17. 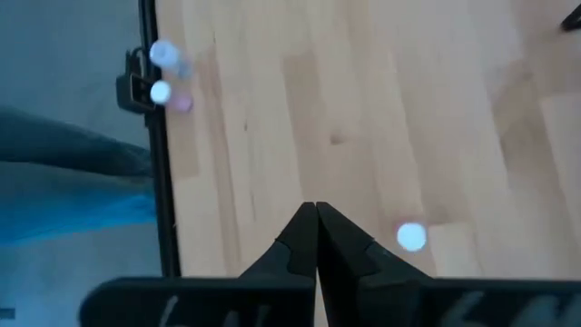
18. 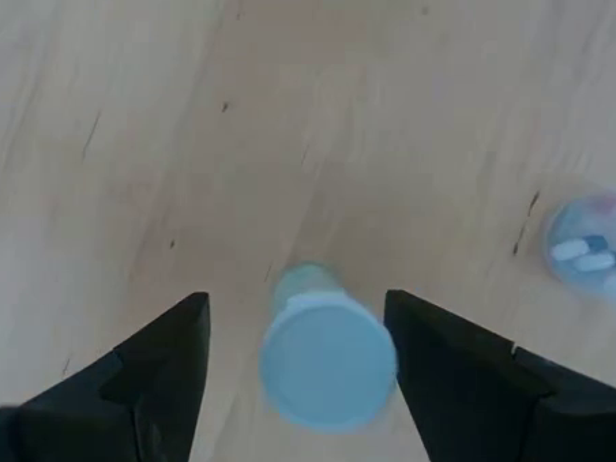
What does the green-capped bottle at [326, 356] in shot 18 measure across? About 1.1 inches.
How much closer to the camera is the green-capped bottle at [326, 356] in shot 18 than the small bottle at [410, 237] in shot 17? 8.1 inches.
